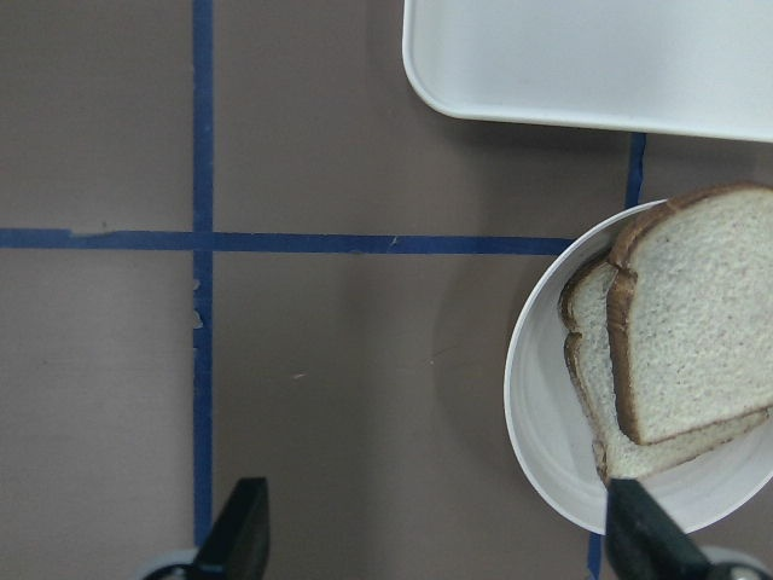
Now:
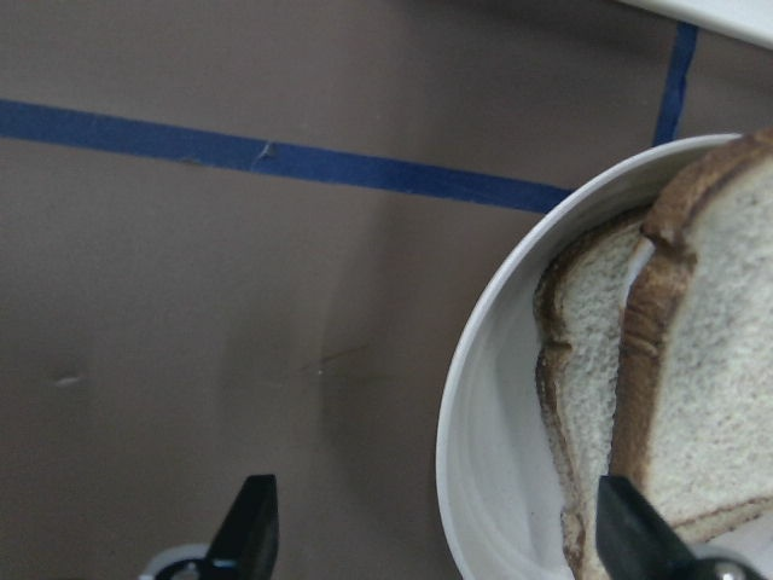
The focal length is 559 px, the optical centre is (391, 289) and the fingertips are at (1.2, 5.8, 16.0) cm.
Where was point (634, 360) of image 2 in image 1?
[615, 336]
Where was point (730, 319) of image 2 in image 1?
[667, 307]
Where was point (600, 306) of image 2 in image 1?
[598, 308]
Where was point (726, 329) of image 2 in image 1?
[666, 312]
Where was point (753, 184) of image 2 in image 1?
[663, 231]
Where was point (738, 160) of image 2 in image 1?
[652, 219]
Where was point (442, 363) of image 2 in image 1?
[503, 352]
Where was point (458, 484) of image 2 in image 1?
[521, 426]
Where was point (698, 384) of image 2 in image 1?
[656, 347]
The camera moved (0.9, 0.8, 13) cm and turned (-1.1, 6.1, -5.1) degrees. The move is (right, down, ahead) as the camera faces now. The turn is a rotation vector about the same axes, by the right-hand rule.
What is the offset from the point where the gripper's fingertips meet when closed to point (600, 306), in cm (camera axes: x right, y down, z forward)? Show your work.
Same point in image 1: (598, 308)
Lens distortion: small
Corrected for the turn = (598, 308) rotated by (1.1, -6.1, 5.1) degrees = (531, 312)
Parallax in x = 531 − 600 = -69 px
Pixels from centre = 531 − 391 = 140 px
Depth = (focal length × move right − pixels from centre × move ahead) / parallax = (559 × 0.9 − 140 × 13) / (-69) = (503.1 − 1820) / (-69) = -1316.9 / (-69) = 19.1 cm
Right of the camera = (x − centre x) × depth / focal length = (600 − 391) × 19.1 / 559 = 7.1 cm
Down from the camera = (y − centre y) × depth / focal length = (306 − 289) × 19.1 / 559 = 0.6 cm
Offset = (right, down, depth) − fingertips = (7.1, 0.6, 19.1) − (1.2, 5.8, 16.0) = (5.9, -5.2, 3.1) cm
Would closing now pinch that exact spot? no
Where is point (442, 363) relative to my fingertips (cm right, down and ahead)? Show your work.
Same point in image 1: (503, 352)
Lens distortion: small, but the shift is too small to rely on once the turn is undone
Estimated depth ≈ 19.5 cm
Right of the camera = (x − centre x) × depth / focal length = (442 − 391) × 19.5 / 559 = 1.8 cm
Down from the camera = (y − centre y) × depth / focal length = (363 − 289) × 19.5 / 559 = 2.6 cm
Offset = (right, down, depth) − fingertips = (1.8, 2.6, 19.5) − (1.2, 5.8, 16.0) = (0.6, -3.2, 3.5) cm
Would closing now pinch that exact spot? no
